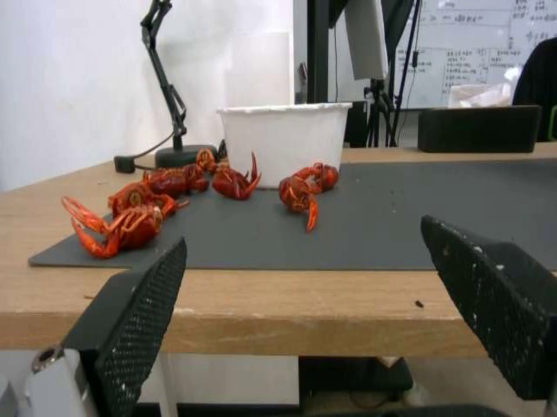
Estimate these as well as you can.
I'd like the distance from the camera to point x=399, y=21.
a. 123.8cm
b. 277.2cm
c. 185.2cm

a

Range to point x=415, y=247?
a. 45.1cm
b. 13.2cm
c. 24.4cm
d. 83.4cm

c

Is point x=63, y=241 nearer to the point the photo was taken from than point x=511, y=296?
a. Yes
b. No

b

distance from camera to point x=120, y=148?
a. 39.9cm
b. 19.2cm
c. 9.2cm
d. 83.0cm

d

How far into the scene is point x=136, y=330, counting from the camera?
a. 13.0cm
b. 8.0cm

b

